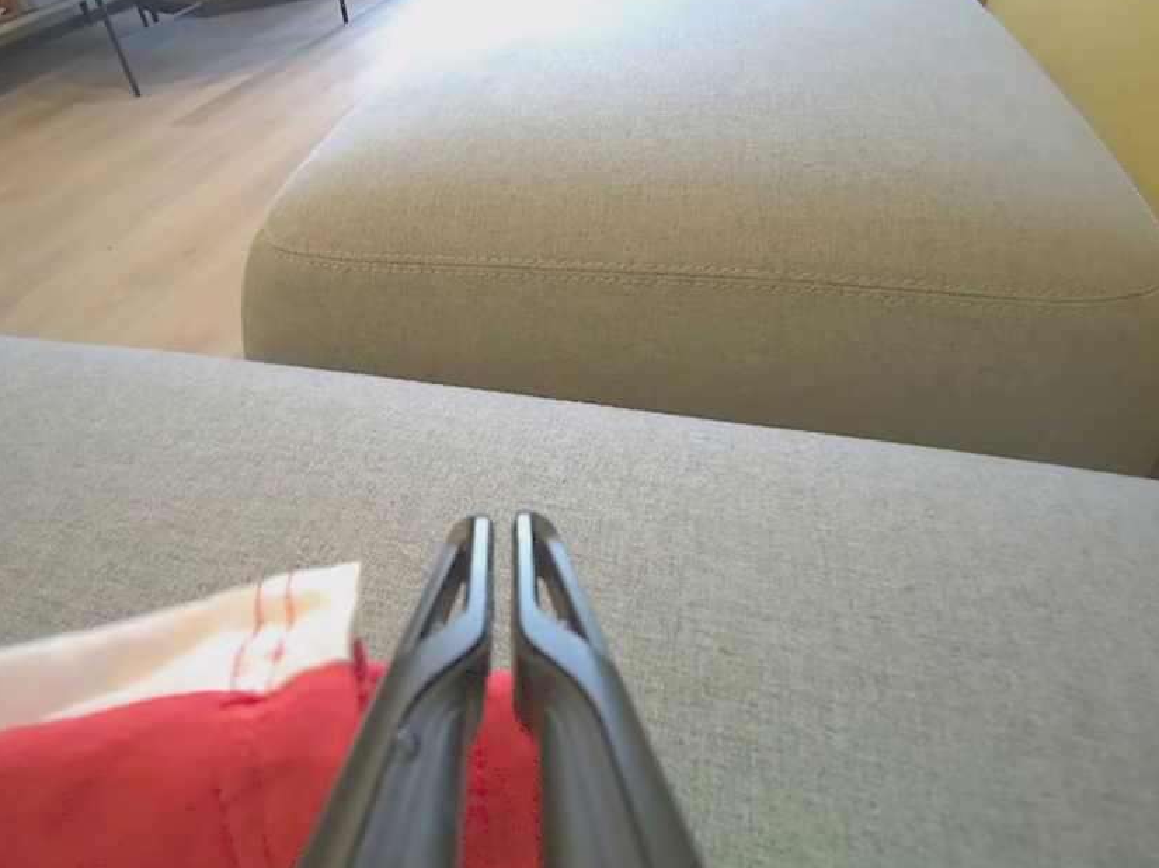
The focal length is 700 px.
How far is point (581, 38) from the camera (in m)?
0.67
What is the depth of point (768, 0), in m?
0.71
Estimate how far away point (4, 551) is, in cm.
22.7
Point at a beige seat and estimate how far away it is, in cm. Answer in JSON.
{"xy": [741, 199], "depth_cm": 42.6}
